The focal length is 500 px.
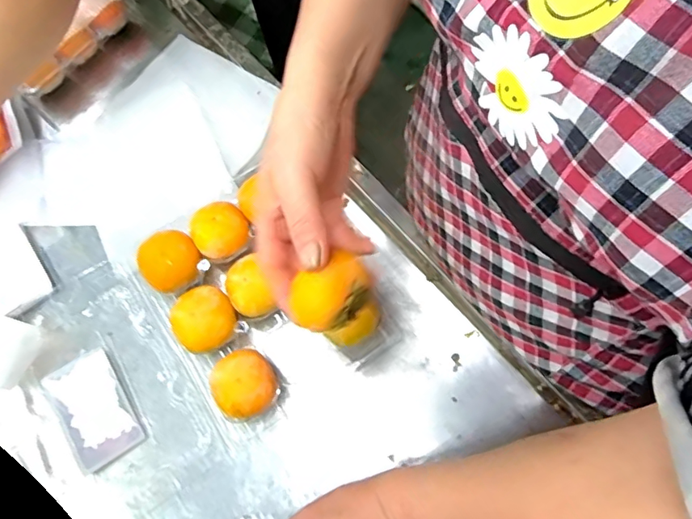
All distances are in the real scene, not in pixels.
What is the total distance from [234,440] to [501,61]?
1.217ft

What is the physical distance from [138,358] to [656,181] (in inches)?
17.72

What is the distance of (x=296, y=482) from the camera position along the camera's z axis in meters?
0.42

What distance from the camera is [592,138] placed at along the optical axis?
17.1 centimetres

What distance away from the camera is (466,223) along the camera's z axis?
0.35 meters

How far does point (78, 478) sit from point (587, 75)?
50.6 centimetres

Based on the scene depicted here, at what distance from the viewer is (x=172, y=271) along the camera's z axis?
0.46 meters

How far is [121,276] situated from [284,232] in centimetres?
25.0

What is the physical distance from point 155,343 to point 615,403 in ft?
1.29

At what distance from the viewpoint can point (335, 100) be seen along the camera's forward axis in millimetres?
325

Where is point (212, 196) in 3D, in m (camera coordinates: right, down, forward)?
(-0.133, -0.062, 0.500)

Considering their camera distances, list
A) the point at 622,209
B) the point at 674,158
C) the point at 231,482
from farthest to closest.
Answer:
1. the point at 231,482
2. the point at 622,209
3. the point at 674,158

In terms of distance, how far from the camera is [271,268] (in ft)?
1.13

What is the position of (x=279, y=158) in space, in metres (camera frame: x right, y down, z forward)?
(-0.041, -0.061, 0.307)

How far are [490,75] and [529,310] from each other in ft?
0.60

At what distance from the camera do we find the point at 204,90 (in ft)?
1.90

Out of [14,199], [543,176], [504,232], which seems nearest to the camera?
[543,176]

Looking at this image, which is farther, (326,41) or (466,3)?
(326,41)

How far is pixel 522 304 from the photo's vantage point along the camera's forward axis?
1.117 ft

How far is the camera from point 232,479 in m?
0.43

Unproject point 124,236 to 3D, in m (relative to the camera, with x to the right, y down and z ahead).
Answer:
(-0.224, -0.023, 0.511)

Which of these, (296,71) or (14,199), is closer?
(296,71)

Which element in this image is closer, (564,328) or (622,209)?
(622,209)
